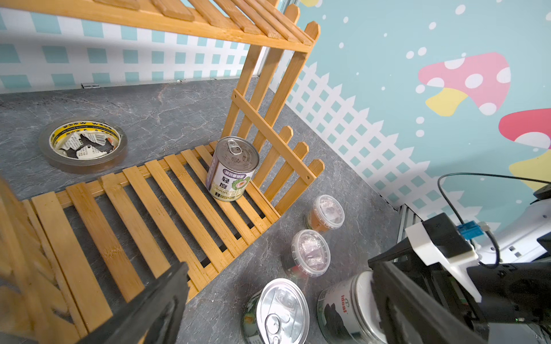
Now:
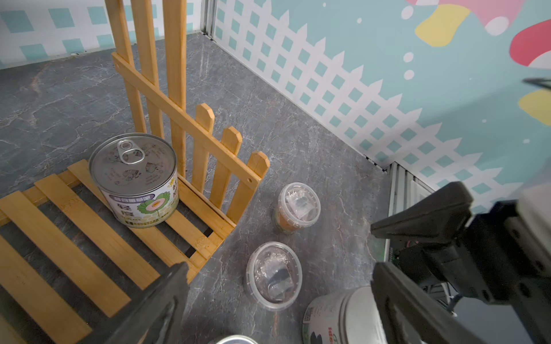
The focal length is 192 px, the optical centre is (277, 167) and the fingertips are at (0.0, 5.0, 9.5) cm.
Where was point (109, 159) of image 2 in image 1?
[224, 148]
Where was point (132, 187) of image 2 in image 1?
[236, 167]
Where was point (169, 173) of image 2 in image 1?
[255, 165]
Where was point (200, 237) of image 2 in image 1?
[257, 217]
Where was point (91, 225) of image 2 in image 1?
[193, 190]
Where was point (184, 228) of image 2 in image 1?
[247, 208]
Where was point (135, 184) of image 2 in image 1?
[237, 166]
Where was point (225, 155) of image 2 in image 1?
[294, 158]
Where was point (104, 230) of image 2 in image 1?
[200, 195]
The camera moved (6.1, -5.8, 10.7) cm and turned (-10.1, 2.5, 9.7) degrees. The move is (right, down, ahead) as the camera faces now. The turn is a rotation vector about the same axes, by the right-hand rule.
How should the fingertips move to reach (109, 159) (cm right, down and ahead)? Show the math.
Match in image 1: (224, 148)
Lens distortion: small
Corrected for the turn = (224, 148) rotated by (10.1, -2.5, -9.7) degrees = (208, 123)
Disparity in x = 208 - 109 = 99 px
Pixels from centre = 208 - 277 = -69 px
Depth = (focal length * move right - pixels from centre * move ahead) / disparity = (192 * 6.1 - (-69) * 10.7) / 99 = (1171.2 - (-738.3)) / 99 = 1909.5 / 99 = 19.3 cm
Right of the camera ~ -17.0 cm
Down from the camera ~ -0.7 cm
Offset = (right, down, depth) - fingertips = (-17.0, -0.7, 19.3) - (0.0, 5.0, 9.5) = (-17.0, -5.7, 9.8) cm
If I closed now, would that point be between the fingertips? no
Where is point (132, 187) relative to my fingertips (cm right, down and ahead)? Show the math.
Match in image 1: (236, 167)
Lens distortion: small
Corrected for the turn = (236, 167) rotated by (10.1, -2.5, -9.7) degrees = (224, 141)
Disparity in x = 224 - 132 = 92 px
Pixels from centre = 224 - 277 = -53 px
Depth = (focal length * move right - pixels from centre * move ahead) / disparity = (192 * 6.1 - (-53) * 10.7) / 92 = (1171.2 - (-567.1)) / 92 = 1738.3 / 92 = 18.9 cm
Right of the camera = (x - centre x) * depth / focal length = (132 - 277) * 18.9 / 192 = -14.3 cm
Down from the camera = (y - centre y) * depth / focal length = (187 - 167) * 18.9 / 192 = 2.0 cm
Offset = (right, down, depth) - fingertips = (-14.3, 2.0, 18.9) - (0.0, 5.0, 9.5) = (-14.3, -3.0, 9.4) cm
If I closed now, would that point be between the fingertips? no
